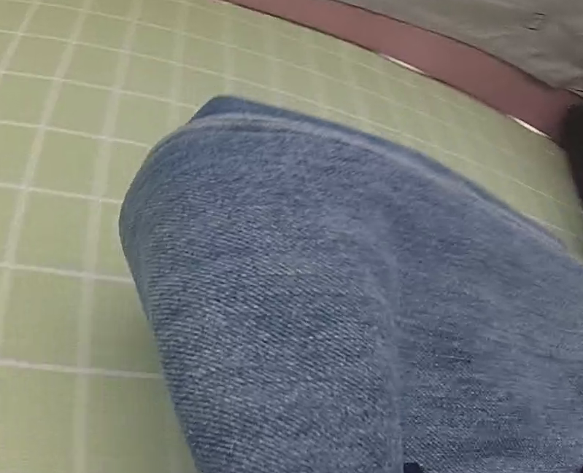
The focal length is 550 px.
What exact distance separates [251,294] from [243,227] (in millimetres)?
18

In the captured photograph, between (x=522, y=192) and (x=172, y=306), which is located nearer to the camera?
(x=172, y=306)

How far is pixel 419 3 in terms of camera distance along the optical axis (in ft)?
1.634

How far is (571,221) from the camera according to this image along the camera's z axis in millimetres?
512

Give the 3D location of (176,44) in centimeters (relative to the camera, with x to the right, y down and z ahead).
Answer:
(-8.3, -14.3, 37.8)

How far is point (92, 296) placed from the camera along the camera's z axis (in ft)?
0.725

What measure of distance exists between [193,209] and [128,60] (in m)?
0.255

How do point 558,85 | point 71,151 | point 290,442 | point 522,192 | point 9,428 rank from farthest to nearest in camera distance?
point 558,85
point 522,192
point 71,151
point 9,428
point 290,442

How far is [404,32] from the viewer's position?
1.712ft

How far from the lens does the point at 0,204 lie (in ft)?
0.751

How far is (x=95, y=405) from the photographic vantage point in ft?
0.627

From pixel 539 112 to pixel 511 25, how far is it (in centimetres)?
13.1

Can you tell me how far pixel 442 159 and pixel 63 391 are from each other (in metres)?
0.357

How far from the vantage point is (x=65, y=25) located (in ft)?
1.112

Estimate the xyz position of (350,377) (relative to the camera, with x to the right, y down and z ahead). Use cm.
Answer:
(1.3, 3.0, 11.5)

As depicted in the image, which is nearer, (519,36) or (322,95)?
(322,95)

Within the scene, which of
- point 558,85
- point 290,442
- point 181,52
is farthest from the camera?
point 558,85

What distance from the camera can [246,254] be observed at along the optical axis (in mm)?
125

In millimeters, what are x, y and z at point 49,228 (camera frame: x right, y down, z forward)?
(-110, -8, 234)

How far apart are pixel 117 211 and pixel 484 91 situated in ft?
1.527

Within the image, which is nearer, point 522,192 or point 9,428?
point 9,428

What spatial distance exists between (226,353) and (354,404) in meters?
0.029

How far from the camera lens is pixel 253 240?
0.416ft
